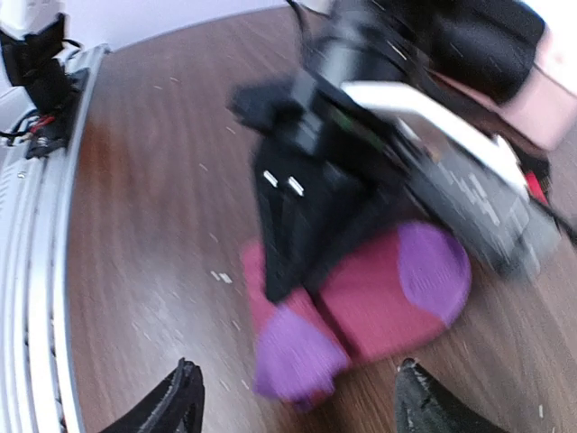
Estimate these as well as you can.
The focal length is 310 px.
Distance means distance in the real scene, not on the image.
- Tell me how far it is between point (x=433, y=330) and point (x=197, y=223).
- Somewhere around 17.2 centimetres.
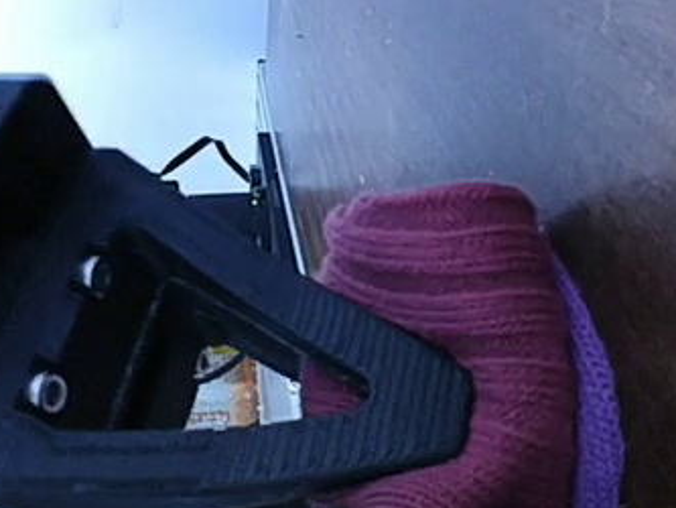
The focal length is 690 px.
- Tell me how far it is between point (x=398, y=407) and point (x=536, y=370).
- Somewhere around 1.9 centimetres.
